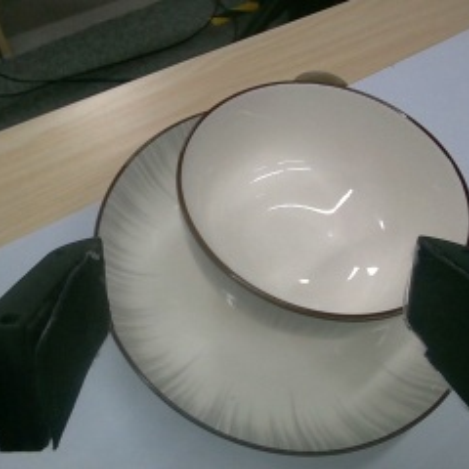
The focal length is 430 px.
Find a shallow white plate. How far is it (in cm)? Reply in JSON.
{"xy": [298, 383], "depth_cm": 19.1}
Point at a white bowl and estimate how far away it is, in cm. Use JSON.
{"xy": [294, 147], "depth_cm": 20.6}
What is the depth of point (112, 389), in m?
0.191
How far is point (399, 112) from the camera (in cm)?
18.8
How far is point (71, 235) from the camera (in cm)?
23.0
